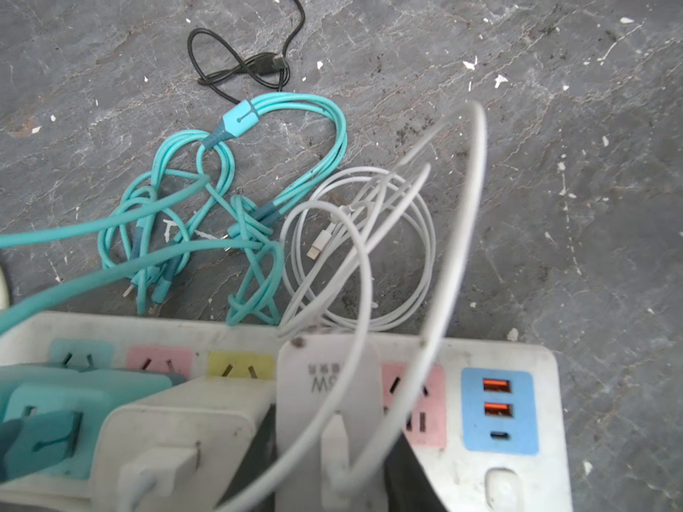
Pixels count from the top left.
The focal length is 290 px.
greater camera distance (pixel x=63, y=446, pixel x=573, y=489) ... pixel x=573, y=489
pixel x=161, y=336 range from camera ... 5.7 inches
pixel x=102, y=415 depth ... 3.8 inches
pixel x=408, y=289 camera range ... 7.1 inches
distance between pixel x=408, y=289 and pixel x=102, y=415 ... 6.0 inches
